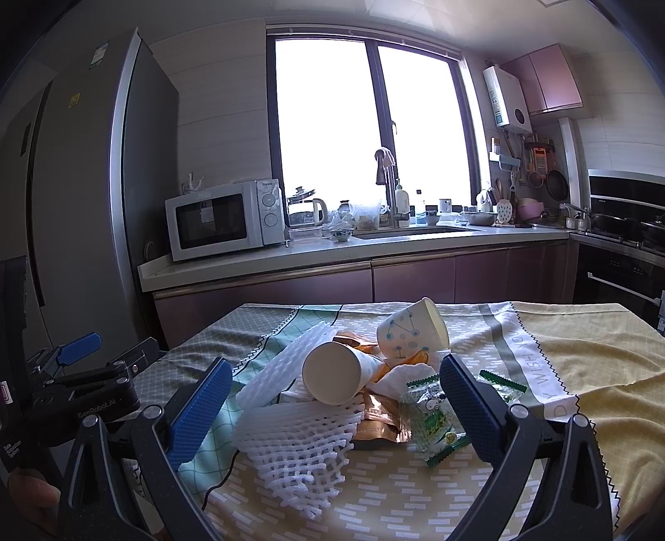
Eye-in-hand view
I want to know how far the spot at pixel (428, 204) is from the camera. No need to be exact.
Depth: 137cm.
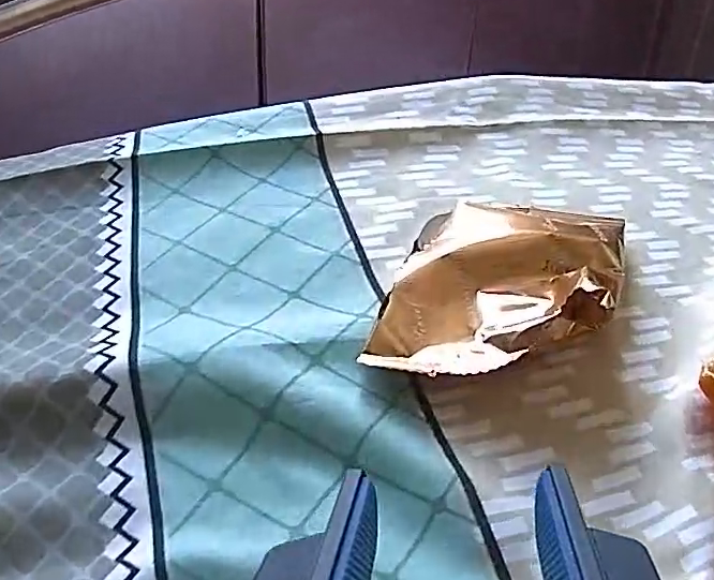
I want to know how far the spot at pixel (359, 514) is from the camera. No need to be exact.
Depth: 11cm.
